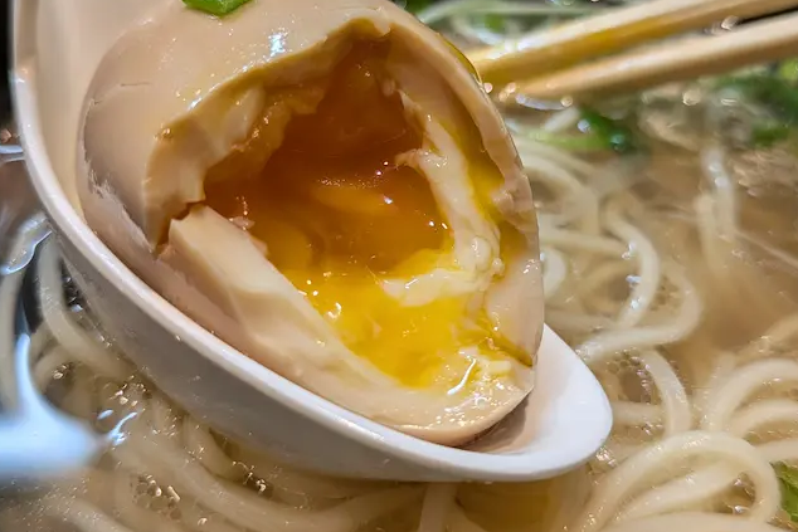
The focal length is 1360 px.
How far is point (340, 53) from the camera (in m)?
0.13
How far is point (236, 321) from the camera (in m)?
0.13
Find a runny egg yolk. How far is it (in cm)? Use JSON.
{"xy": [360, 228], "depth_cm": 13.4}
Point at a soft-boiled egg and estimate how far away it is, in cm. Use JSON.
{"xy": [324, 198], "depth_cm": 13.5}
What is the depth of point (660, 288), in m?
0.17
